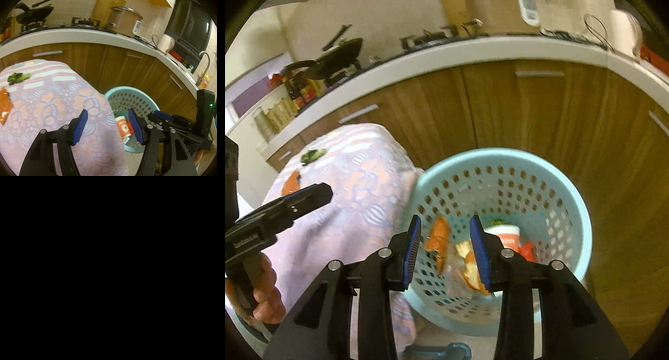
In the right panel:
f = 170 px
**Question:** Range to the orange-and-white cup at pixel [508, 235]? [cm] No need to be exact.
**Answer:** Maybe 33 centimeters.

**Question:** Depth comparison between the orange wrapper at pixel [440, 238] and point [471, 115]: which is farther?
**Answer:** Point [471, 115] sits farther back.

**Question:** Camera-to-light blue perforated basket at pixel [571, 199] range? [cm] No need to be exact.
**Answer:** Depth: 19 centimeters.

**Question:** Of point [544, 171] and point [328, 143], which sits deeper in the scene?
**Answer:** The farther one is point [328, 143].

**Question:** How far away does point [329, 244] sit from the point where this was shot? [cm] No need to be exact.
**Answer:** Somewhere near 17 centimeters.

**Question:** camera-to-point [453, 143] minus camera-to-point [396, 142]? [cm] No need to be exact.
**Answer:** Close to 15 centimeters.

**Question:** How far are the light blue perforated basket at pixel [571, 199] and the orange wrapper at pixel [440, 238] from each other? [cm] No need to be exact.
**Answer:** Roughly 21 centimeters in a straight line.

